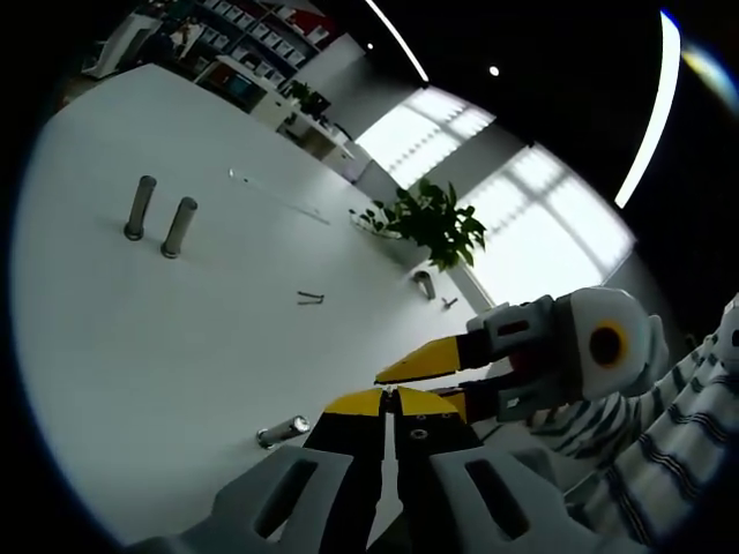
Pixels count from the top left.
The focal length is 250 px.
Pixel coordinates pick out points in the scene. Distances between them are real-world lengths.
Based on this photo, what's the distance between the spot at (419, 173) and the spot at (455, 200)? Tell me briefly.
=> Straight-line distance, the spot at (419, 173) to the spot at (455, 200): 253.6cm.
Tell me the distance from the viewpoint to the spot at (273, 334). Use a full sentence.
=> The camera sees the spot at (273, 334) at a depth of 24.8cm.
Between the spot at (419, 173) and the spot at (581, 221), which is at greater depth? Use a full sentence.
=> As for the spot at (419, 173) and the spot at (581, 221), the farther away is the spot at (419, 173).
